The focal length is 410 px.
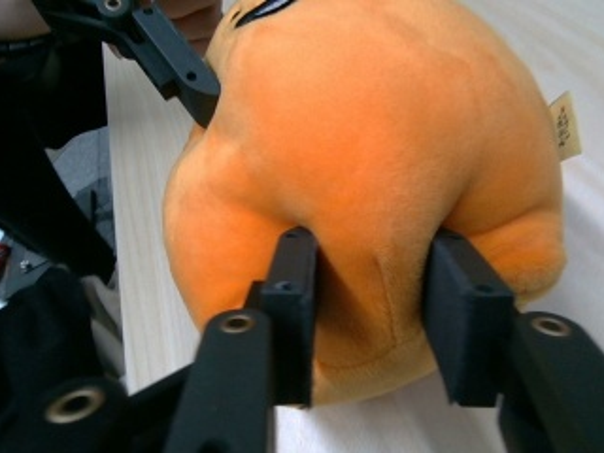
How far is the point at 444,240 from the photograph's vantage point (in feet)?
0.285

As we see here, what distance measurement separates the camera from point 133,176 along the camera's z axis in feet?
0.909

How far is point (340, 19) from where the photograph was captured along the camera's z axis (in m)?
0.105

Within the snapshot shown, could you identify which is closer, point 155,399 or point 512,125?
point 155,399

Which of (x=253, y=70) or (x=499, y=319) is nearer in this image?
(x=499, y=319)

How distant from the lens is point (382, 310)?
3.52 inches

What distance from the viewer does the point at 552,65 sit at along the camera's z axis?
209mm

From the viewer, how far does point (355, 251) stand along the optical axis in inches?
3.37

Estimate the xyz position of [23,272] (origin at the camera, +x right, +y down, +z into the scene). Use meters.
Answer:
(-0.813, 0.135, 1.249)

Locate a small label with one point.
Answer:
(567, 123)

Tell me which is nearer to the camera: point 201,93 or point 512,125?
point 512,125

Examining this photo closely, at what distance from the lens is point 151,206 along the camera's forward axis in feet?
0.829

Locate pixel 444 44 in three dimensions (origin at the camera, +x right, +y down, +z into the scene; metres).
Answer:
(0.030, -0.039, 0.085)

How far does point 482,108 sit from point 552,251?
37mm

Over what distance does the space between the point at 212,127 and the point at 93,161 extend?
1.690 metres

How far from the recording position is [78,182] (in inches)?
60.89

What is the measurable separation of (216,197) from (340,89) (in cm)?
3.9

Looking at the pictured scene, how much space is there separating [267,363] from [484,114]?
0.226 feet
